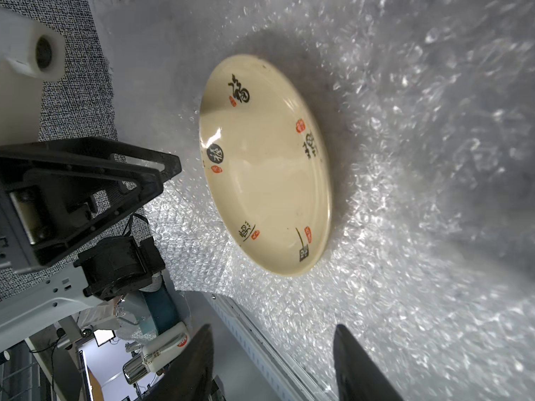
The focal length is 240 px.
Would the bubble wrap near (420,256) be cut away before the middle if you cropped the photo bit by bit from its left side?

No.

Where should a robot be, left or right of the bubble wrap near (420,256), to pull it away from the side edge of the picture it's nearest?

Left.

